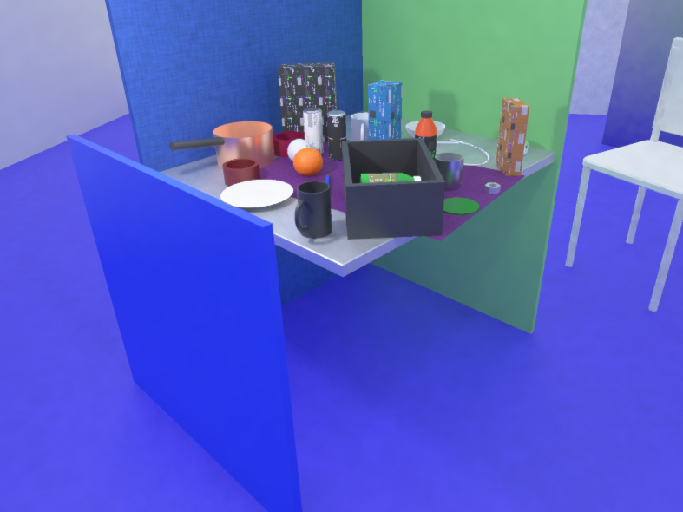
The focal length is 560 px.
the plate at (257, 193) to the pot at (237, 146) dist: 20 centimeters
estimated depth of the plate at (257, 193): 142 centimeters
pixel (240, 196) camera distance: 140 centimeters
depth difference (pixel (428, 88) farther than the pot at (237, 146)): 33 centimeters
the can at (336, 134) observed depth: 158 centimeters
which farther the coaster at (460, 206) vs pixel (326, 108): Pixel (326, 108)
